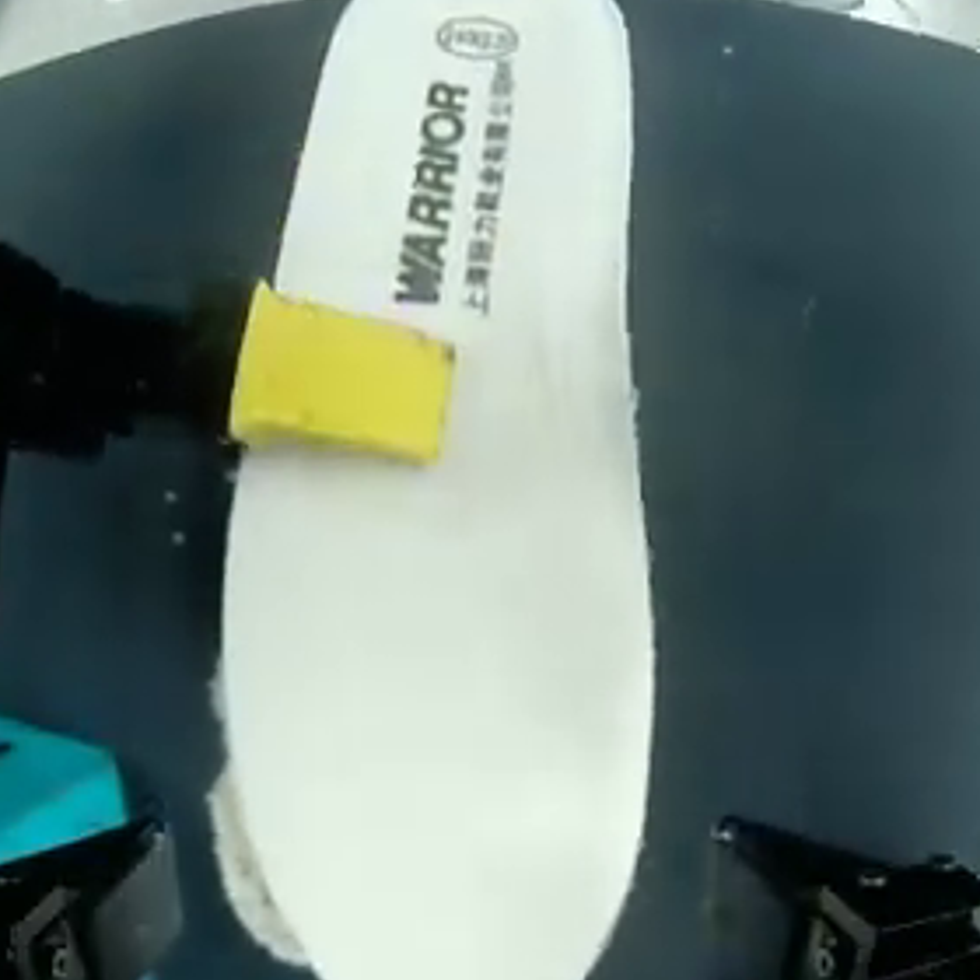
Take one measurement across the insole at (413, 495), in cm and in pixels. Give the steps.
Real size ≈ 7.5 cm
Endpoints: (236, 495), (642, 495)
Apparent size = 642 - 236 = 406 px
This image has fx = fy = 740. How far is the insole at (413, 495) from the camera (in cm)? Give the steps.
Depth = focal length × real size / apparent size = 740 × 7.5 / 406 = 13.7 cm
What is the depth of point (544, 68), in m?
0.13
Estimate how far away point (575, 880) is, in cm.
13.7
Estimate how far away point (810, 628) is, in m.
0.27
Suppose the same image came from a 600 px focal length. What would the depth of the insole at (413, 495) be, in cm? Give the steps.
Depth = focal length × real size / apparent size = 600 × 7.5 / 406 = 11.1 cm
